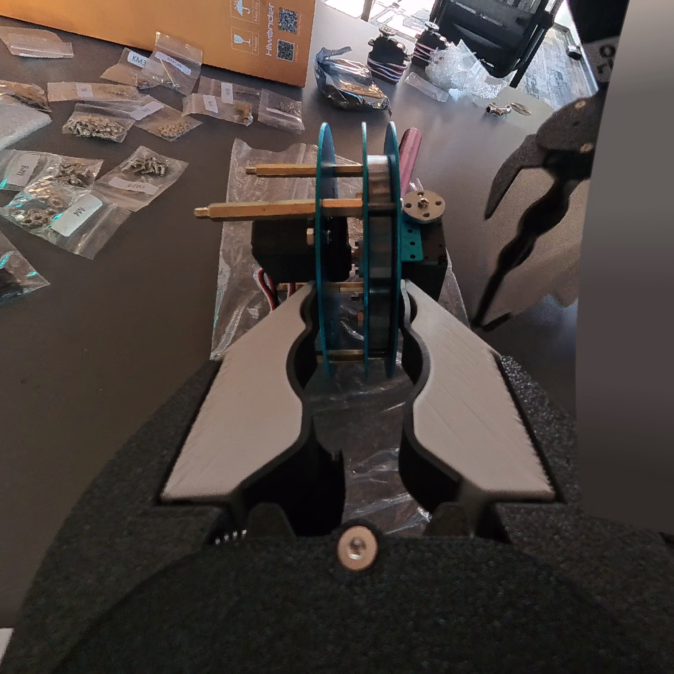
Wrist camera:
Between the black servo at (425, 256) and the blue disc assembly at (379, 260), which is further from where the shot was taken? the black servo
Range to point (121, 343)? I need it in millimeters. approx. 195 mm
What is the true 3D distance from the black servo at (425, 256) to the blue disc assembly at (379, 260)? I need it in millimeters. approx. 36 mm
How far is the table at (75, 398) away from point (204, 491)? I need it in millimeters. approx. 148 mm
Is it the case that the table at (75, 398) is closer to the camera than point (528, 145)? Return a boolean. true
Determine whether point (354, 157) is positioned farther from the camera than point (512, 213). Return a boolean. true
